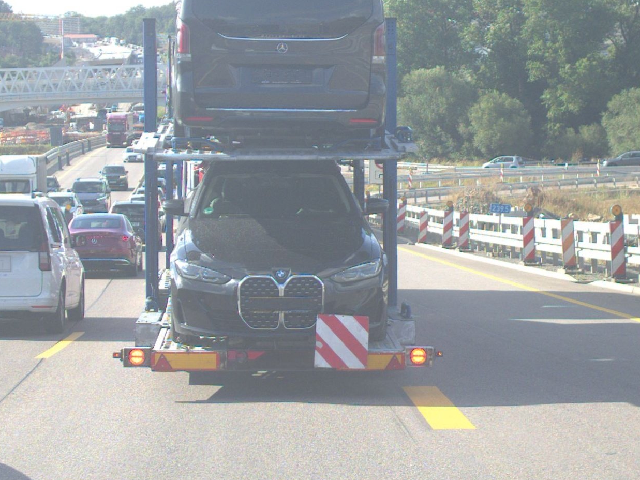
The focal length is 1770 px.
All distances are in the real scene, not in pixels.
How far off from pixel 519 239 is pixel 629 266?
12798mm

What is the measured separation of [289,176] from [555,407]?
3441 millimetres

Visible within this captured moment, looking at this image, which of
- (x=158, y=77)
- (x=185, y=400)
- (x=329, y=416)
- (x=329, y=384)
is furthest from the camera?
(x=158, y=77)

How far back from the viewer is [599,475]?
33.9ft

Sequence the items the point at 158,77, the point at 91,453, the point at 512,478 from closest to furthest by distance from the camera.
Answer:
1. the point at 512,478
2. the point at 91,453
3. the point at 158,77

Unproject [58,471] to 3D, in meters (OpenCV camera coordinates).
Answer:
(-1.60, 1.41, 10.81)

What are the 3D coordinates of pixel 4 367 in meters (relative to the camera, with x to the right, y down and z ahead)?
(-3.25, 1.30, 18.18)

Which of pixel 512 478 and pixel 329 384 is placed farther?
pixel 329 384

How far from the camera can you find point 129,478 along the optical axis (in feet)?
34.4

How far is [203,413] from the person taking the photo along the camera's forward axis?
1397 centimetres

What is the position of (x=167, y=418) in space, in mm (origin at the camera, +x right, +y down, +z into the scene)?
(-1189, 1384, 13817)

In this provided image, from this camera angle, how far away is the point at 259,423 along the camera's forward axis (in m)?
13.2

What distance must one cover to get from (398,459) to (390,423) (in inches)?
75.9

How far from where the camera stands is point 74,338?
22229 millimetres

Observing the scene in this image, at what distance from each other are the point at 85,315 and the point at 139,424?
12389mm

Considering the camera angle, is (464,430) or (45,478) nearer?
(45,478)

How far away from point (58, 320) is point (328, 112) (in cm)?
870

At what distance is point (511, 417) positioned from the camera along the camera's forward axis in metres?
13.3

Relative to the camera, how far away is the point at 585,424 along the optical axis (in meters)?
12.9

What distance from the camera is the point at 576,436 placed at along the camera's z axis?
12.2 metres

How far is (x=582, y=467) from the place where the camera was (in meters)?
10.7

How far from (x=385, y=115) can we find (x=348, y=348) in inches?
80.2

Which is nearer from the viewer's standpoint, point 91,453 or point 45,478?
point 45,478
